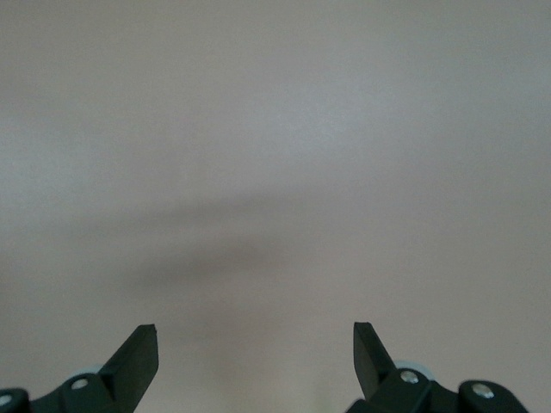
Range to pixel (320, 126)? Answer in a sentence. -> It's roughly 580 mm from the lens.
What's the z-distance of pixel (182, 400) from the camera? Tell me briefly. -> 664 mm.
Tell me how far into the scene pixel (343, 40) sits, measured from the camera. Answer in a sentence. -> That's 556 mm.
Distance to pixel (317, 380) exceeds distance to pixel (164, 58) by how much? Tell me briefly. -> Around 94 mm, I think.
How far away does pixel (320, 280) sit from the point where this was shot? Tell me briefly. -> Maybe 625 mm.
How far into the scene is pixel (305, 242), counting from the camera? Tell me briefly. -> Estimated at 614 mm.
